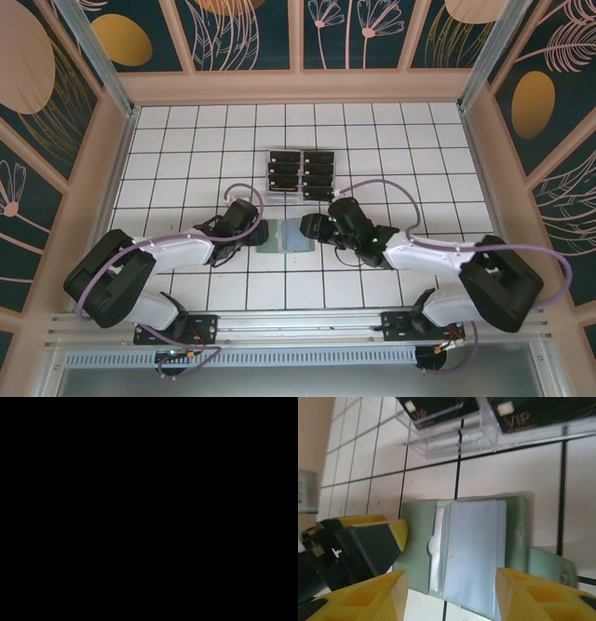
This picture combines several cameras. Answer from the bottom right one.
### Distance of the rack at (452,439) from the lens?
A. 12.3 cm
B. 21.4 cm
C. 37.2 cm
B

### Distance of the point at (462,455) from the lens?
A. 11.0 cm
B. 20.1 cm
B

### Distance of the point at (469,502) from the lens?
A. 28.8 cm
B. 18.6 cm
B

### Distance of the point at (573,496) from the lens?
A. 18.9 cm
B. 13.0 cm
B

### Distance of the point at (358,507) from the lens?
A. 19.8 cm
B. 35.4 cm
B

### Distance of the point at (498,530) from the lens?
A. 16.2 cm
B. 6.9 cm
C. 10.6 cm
A

